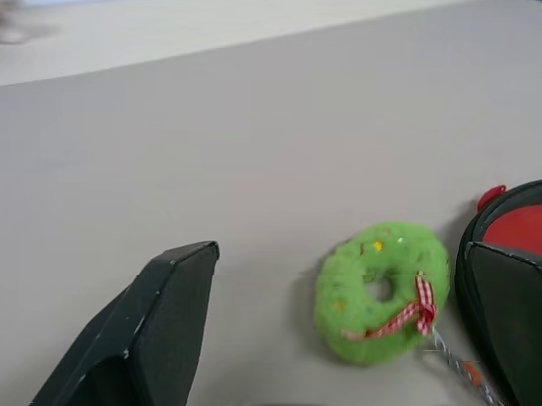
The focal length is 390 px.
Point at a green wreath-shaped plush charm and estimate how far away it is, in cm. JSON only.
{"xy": [368, 330], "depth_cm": 16.1}
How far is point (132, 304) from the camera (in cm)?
6.7
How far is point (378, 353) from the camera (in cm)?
15.9
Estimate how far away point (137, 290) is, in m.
0.070
